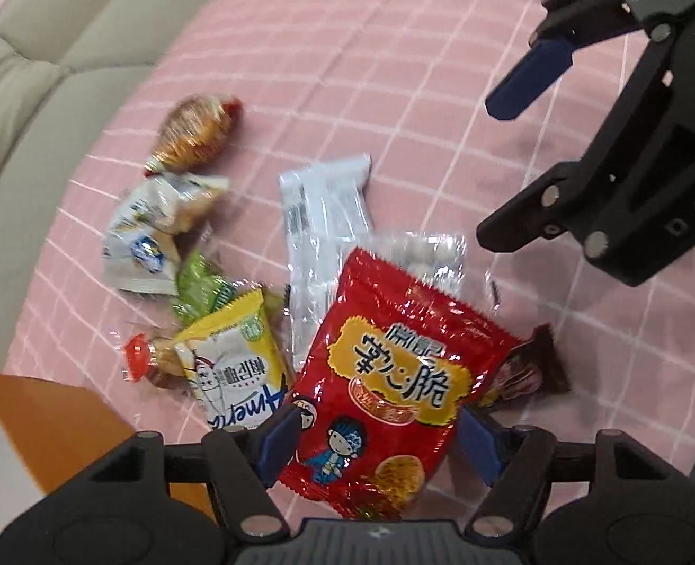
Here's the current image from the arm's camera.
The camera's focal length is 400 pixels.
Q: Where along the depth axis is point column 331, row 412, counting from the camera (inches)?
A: 7 in
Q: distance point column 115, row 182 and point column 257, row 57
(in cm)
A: 20 cm
